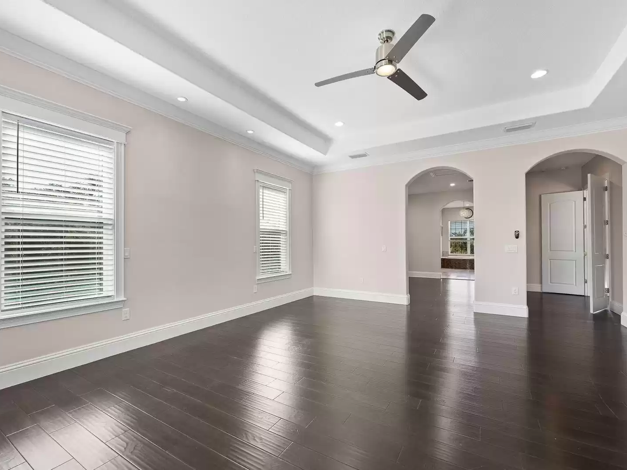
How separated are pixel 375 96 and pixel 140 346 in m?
4.21

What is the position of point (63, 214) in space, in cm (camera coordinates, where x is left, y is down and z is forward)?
(235, -19, 288)

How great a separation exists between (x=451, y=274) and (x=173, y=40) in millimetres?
10605

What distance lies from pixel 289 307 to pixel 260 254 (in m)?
1.09

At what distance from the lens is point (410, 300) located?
20.1 ft

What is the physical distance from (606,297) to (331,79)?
591 centimetres

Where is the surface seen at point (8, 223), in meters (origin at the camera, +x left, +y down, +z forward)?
(2.55, -0.10, 2.56)

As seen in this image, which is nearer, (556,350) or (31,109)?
(31,109)

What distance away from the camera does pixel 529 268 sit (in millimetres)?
7204

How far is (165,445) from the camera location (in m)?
1.80

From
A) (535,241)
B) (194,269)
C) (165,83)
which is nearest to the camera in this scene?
(165,83)

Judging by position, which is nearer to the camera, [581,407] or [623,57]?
[581,407]

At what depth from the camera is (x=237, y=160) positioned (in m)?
4.82

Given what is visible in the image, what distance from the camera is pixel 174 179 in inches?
153

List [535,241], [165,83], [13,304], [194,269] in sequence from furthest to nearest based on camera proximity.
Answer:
[535,241], [194,269], [165,83], [13,304]

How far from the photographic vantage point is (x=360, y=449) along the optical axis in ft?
5.74

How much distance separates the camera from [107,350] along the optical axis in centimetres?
317

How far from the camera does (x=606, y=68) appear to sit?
10.5 feet

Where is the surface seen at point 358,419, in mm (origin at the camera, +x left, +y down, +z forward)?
(-304, 1233, 2049)

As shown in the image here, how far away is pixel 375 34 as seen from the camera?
2.84 m

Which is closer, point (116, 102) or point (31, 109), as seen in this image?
point (31, 109)

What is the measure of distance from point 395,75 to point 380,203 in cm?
331

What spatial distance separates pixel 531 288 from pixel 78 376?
8507 mm
